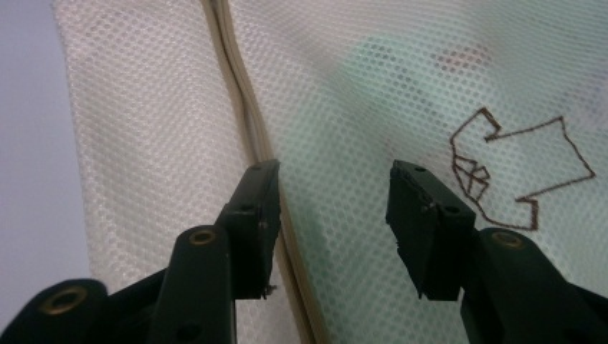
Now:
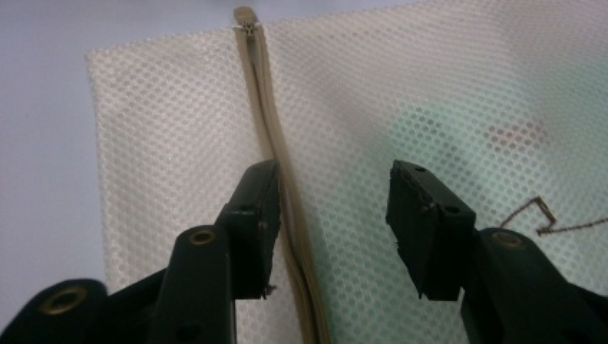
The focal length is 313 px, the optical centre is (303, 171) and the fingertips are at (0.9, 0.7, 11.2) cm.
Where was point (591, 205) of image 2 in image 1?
[531, 112]
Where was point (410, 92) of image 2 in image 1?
[362, 24]
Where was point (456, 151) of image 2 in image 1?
[407, 72]
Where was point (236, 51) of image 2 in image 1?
out of view
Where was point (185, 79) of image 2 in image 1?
[150, 23]
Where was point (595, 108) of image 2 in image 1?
[532, 29]
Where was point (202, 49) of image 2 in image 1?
out of view
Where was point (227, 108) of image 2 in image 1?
[191, 47]
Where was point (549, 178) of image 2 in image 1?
[492, 89]
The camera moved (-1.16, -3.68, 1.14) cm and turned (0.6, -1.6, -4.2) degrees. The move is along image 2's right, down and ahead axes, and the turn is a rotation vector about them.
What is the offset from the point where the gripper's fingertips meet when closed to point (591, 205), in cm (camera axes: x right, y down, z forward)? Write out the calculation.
In image 1: (531, 112)
Lens distortion: small
Without the rotation = (531, 112) rotated by (-0.6, 1.6, 4.2) degrees = (548, 132)
Shift in y = 132 − 205 = -73 px
Pixels from centre = 132 − 171 = -39 px
Depth = (focal length × move down − pixels from centre × move ahead) ÷ shift = (313 × (-3.68) − (-39) × 1.14) ÷ (-73) = (-1151.84 − (-44.46)) ÷ (-73) = -1107.38 ÷ (-73) = 15.2 cm
Right of the camera = (x − centre x) × depth ÷ focal length = (591 − 303) × 15.2 ÷ 313 = 14.0 cm
Down from the camera = (y − centre y) × depth ÷ focal length = (205 − 171) × 15.2 ÷ 313 = 1.7 cm
From the fingertips = (right, down, depth) − fingertips = (14.0, 1.7, 15.2) − (0.9, 0.7, 11.2) = (13.1, 1.0, 4.0) cm
Between the fingers? no
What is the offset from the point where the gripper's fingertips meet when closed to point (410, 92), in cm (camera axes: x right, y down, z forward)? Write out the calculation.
In image 1: (362, 24)
Lens distortion: small
Without the rotation = (362, 24) rotated by (-0.6, 1.6, 4.2) degrees = (381, 32)
Shift in y = 32 − 92 = -60 px
Pixels from centre = 32 − 171 = -139 px
Depth = (focal length × move down − pixels from centre × move ahead) ÷ shift = (313 × (-3.68) − (-139) × 1.14) ÷ (-60) = (-1151.84 − (-158.46)) ÷ (-60) = -993.38 ÷ (-60) = 16.6 cm
Right of the camera = (x − centre x) × depth ÷ focal length = (410 − 303) × 16.6 ÷ 313 = 5.7 cm
Down from the camera = (y − centre y) × depth ÷ focal length = (92 − 171) × 16.6 ÷ 313 = -4.2 cm
From the fingertips = (right, down, depth) − fingertips = (5.7, -4.2, 16.6) − (0.9, 0.7, 11.2) = (4.8, -4.9, 5.4) cm
Between the fingers? no
